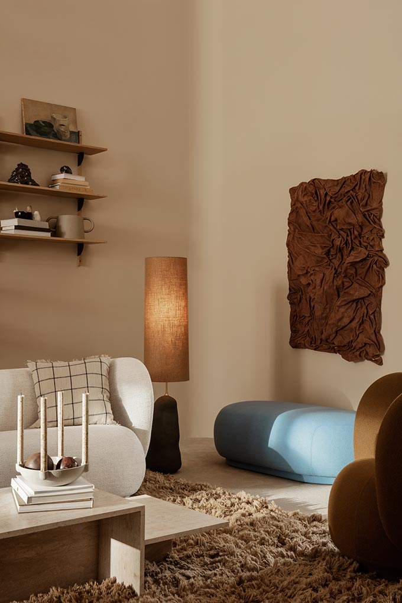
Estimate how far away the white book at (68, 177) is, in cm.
484.4
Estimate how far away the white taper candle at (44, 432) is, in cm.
229.1
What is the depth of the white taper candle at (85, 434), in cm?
238.5
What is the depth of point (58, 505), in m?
2.279
